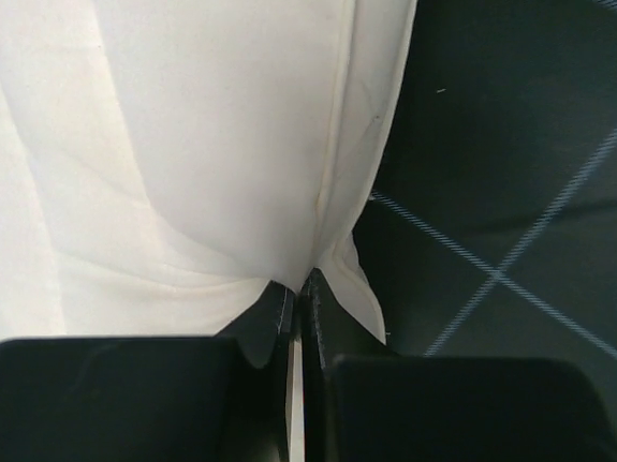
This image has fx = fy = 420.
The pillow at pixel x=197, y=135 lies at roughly 19.6 cm from the camera.
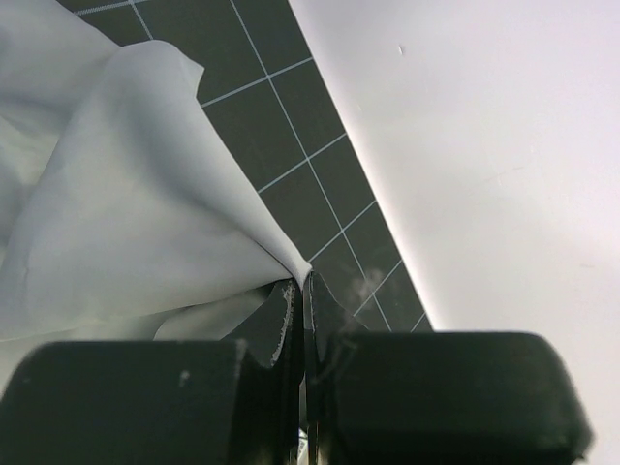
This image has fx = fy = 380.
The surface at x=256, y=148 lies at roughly 42.3 cm from the camera.
